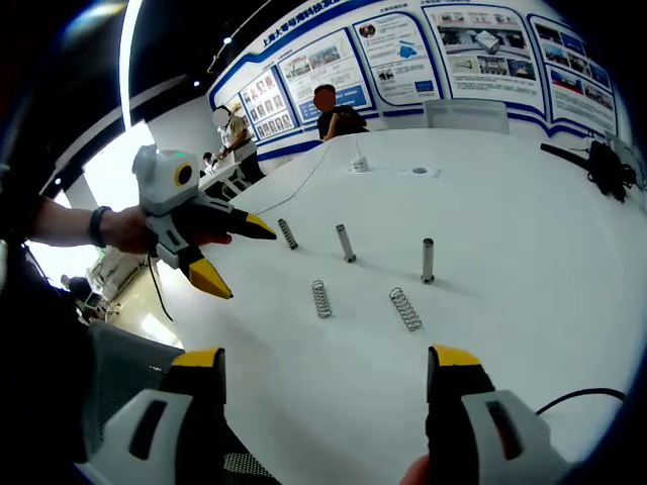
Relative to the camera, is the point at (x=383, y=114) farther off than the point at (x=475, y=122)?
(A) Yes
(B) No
(A) Yes
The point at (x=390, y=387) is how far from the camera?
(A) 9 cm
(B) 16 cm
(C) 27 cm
(B) 16 cm
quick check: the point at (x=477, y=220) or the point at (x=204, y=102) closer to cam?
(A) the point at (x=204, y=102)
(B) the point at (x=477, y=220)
(B) the point at (x=477, y=220)
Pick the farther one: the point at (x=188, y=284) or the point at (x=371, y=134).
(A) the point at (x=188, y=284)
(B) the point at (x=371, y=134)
(B) the point at (x=371, y=134)
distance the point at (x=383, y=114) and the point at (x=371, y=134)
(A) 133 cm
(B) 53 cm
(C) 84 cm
(A) 133 cm
